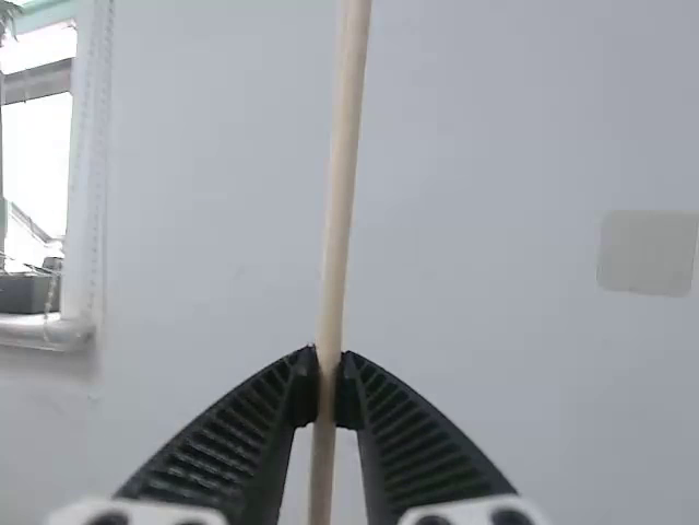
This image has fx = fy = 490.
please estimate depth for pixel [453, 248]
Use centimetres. About 39.7 centimetres.
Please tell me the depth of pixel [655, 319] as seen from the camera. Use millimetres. Looks like 339 millimetres.
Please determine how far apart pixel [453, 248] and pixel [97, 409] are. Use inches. They're about 17.3 inches apart.
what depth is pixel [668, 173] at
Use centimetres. Estimated at 33.2 centimetres.
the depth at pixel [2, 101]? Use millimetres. Pixel [2, 101] sits about 598 millimetres away.
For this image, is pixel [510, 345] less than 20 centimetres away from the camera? no
